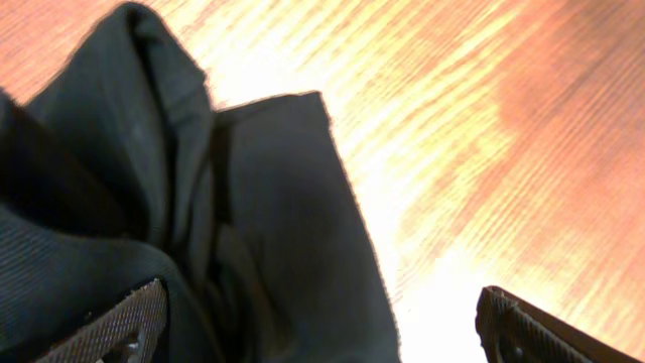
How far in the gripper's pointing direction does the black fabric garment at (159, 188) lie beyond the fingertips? The black fabric garment at (159, 188): 6.2 centimetres.
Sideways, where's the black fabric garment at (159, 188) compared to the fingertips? Just about 7.5 centimetres left.
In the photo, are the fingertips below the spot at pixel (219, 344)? No.
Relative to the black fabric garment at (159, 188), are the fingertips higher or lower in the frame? The fingertips are lower in the frame.
